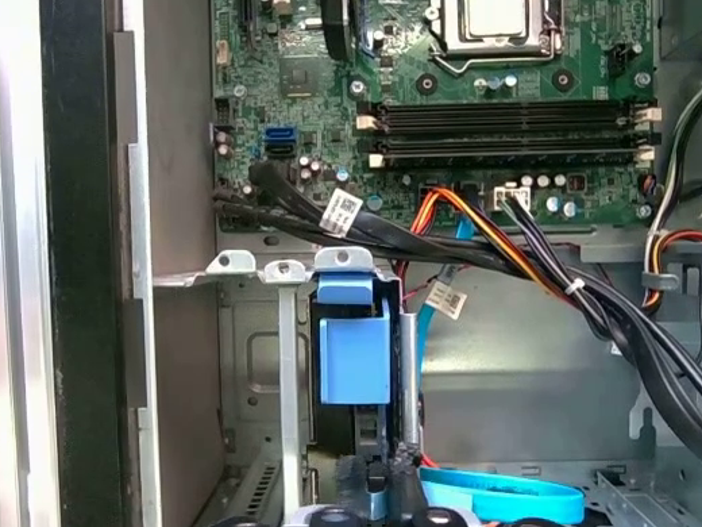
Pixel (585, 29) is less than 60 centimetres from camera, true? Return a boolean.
true
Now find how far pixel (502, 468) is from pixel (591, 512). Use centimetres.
Around 5.4 centimetres, point to point.
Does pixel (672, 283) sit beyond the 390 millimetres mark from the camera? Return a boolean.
false
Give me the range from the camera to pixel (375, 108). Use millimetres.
283 millimetres.
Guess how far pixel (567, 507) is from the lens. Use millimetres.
It's 160 millimetres away.
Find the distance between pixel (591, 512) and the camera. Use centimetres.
It's roughly 27.4 centimetres from the lens.
